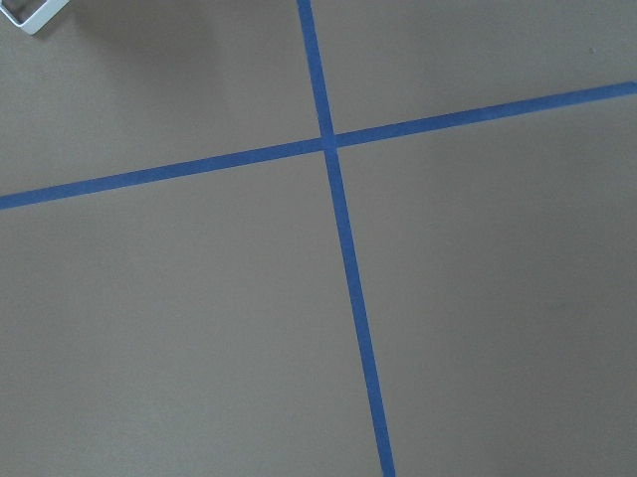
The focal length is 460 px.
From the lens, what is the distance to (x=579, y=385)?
0.35m

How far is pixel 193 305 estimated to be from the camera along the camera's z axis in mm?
347

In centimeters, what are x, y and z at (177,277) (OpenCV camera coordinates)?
(-10.6, 2.7, 34.6)

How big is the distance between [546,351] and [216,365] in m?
0.25

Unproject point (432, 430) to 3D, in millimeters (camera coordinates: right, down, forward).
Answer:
(86, 144, 350)

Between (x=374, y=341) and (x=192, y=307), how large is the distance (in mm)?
139

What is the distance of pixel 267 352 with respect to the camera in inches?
13.70

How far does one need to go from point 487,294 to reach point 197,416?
237 mm

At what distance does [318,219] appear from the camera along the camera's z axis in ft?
1.13

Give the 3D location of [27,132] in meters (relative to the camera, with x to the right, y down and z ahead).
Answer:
(-0.216, -0.081, 0.342)

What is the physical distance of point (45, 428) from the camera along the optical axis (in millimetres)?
350

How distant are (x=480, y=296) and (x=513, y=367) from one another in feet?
0.20

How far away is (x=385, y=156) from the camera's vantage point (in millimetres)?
343

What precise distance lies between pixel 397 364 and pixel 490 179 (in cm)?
15.5

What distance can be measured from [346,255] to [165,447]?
0.20 m

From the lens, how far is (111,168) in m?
0.34

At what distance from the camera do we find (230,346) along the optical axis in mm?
348

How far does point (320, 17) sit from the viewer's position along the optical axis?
340mm
